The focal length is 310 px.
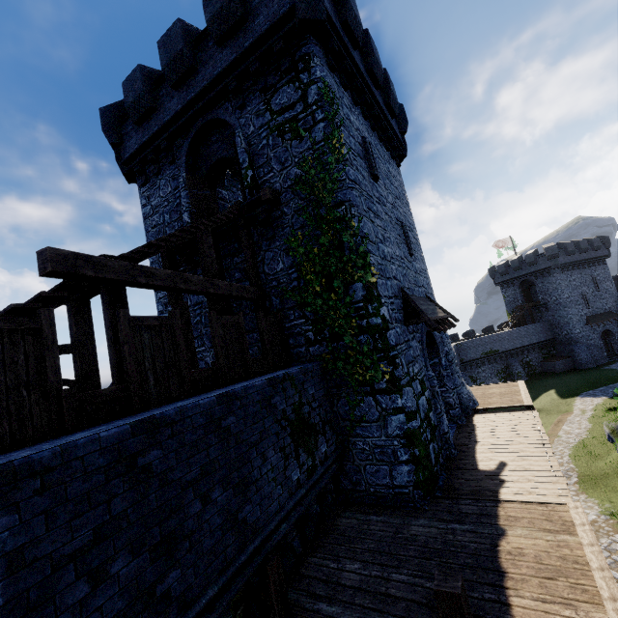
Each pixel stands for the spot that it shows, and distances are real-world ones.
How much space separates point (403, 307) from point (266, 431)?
6251 millimetres

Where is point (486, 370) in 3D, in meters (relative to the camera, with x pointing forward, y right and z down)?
(41.84, 23.99, 8.30)

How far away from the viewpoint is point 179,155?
41.6ft

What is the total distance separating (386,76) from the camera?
49.6 ft

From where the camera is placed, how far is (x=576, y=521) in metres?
5.98

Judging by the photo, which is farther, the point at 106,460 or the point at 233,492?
the point at 233,492

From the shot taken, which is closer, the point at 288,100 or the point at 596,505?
the point at 288,100

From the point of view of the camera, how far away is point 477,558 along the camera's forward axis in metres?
5.66

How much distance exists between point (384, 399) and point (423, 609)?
412 cm

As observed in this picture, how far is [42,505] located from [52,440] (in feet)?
3.27

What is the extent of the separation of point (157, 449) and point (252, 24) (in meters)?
12.5

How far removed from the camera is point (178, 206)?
1271 centimetres

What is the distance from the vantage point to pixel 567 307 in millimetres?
42594

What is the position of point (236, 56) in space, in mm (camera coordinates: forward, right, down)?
(10289, -2428, -8408)

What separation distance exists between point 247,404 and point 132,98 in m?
13.8

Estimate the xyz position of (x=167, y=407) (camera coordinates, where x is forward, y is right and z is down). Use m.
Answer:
(4.77, -2.18, 1.53)

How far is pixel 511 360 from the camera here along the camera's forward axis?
4238 cm

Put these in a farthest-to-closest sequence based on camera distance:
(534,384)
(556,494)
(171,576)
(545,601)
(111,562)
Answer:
(534,384) > (556,494) > (545,601) > (171,576) > (111,562)

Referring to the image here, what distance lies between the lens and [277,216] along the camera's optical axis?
1009 cm

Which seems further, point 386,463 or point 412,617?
point 386,463

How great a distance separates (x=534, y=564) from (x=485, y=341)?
138 feet

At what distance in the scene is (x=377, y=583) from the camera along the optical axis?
5.59 meters

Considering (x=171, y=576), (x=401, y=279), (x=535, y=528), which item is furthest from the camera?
(x=401, y=279)
